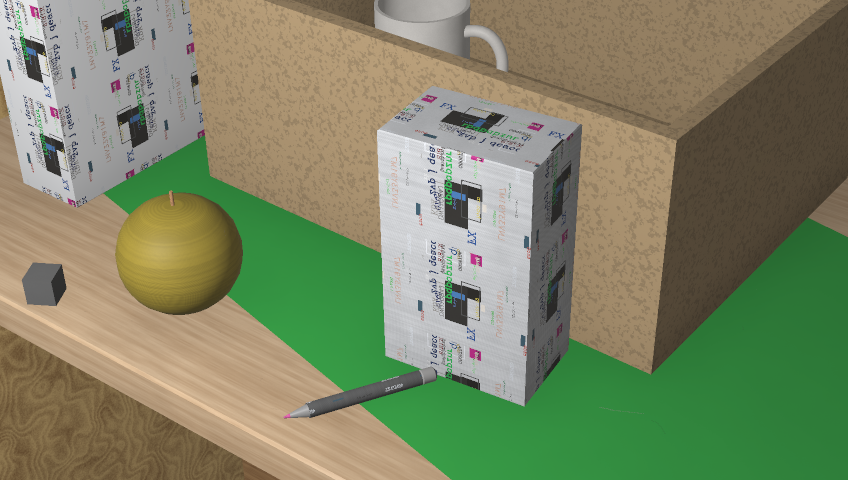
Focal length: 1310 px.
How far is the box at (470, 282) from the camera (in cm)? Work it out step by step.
True size ≈ 18.0 cm
Edges: (464, 384), (481, 98)
Size in pixels = √((481 − 464)² + (384 − 98)²) = 287 px
Distance from the camera = focal length × true size ÷ size in pixels = 1310 × 18.0 ÷ 287 = 82.2 cm
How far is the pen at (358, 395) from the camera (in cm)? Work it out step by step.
True size ≈ 9.9 cm
Edges: (284, 417), (436, 373)
Size in pixels = √((436 − 284)² + (417 − 373)²) = 158 px
Distance from the camera = focal length × true size ÷ size in pixels = 1310 × 9.9 ÷ 158 = 82.1 cm
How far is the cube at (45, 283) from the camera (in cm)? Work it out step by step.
True size ≈ 2.9 cm
Edges: (22, 282), (65, 285)
Size in pixels = √((65 − 22)² + (285 − 282)²) = 43 px
Distance from the camera = focal length × true size ÷ size in pixels = 1310 × 2.9 ÷ 43 = 88.3 cm
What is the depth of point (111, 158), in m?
1.012
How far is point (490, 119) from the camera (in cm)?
76.1
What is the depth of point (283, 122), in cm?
94.8
